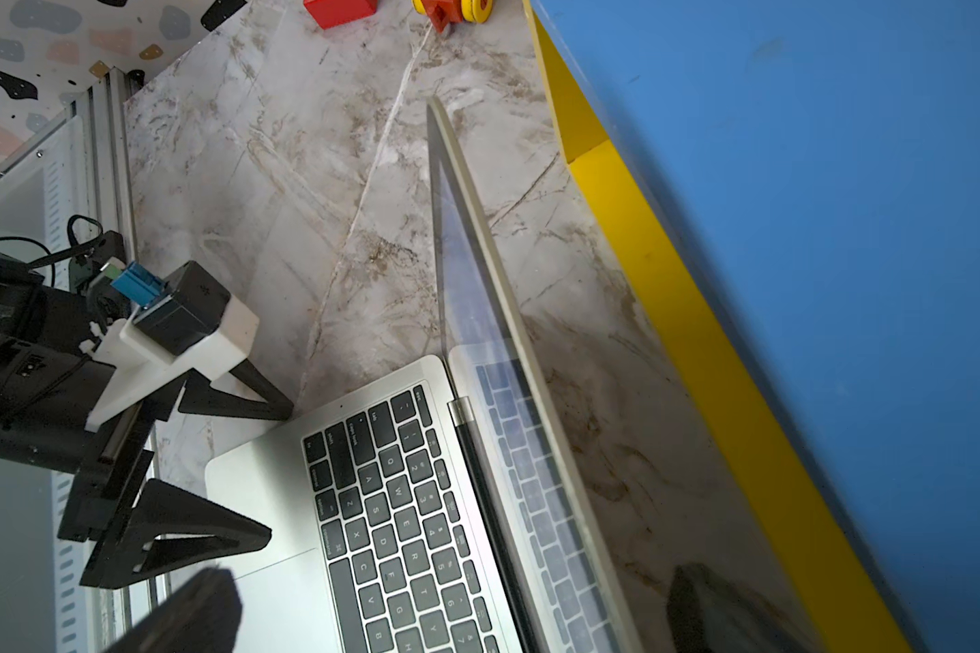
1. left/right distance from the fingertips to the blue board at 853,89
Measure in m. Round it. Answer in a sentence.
Compared with the fingertips, the blue board at 853,89 sits off to the side by 0.11 m right.
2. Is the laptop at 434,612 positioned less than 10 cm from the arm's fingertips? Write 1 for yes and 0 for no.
0
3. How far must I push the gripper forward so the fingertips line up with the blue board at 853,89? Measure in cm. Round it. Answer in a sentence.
Along where the gripper points, the separation between its tips and the blue board at 853,89 is 8 cm.
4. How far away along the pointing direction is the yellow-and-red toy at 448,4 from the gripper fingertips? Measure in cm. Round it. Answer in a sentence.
The along-axis distance from the fingertips to the yellow-and-red toy at 448,4 works out to 35 cm.
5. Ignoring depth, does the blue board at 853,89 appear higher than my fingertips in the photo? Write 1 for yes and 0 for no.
1.
